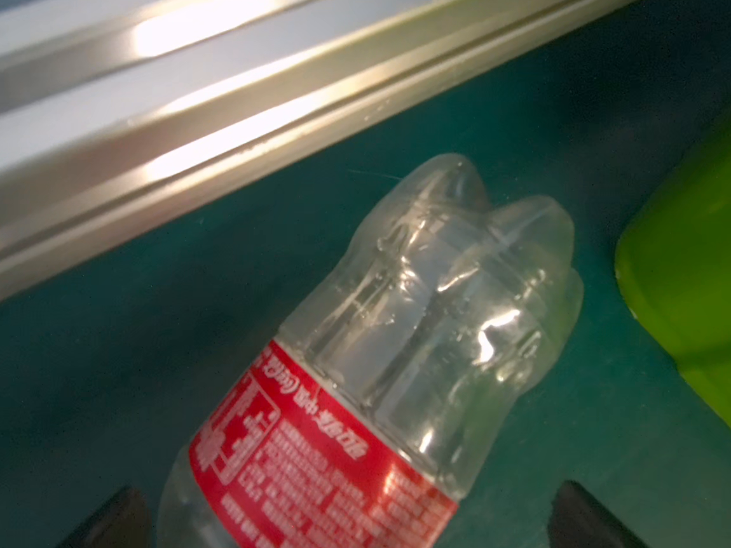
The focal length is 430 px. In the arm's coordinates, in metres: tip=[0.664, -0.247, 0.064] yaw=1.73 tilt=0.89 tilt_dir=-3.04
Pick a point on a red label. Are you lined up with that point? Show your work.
Red label: at (313, 484)
Going straight down, the gripper lands at: (345, 487)
Error right in the picture ≈ -0.007 m
Error up in the picture ≈ 0.001 m
Picture right, in the arm's axes = (cos(yaw), sin(yaw)) = (cos(1.73), sin(1.73)) = (-0.159, 0.987)
Picture up, in the arm's axes = (-sin(yaw), cos(yaw)) = (-0.987, -0.159)
Move = error right · picture right + error up · picture up = -0.007 · (-0.159, 0.987) + 0.001 · (-0.987, -0.159) = (0.000, -0.007) m
New position = tip + move = (0.664, -0.247) + (0.000, -0.007) = (0.664, -0.254) m
Distance to move = √(0.000² + (-0.007)²) = 0.007 m
Lined up (within 0.02 m)? 0.007 < 0.02, so yes
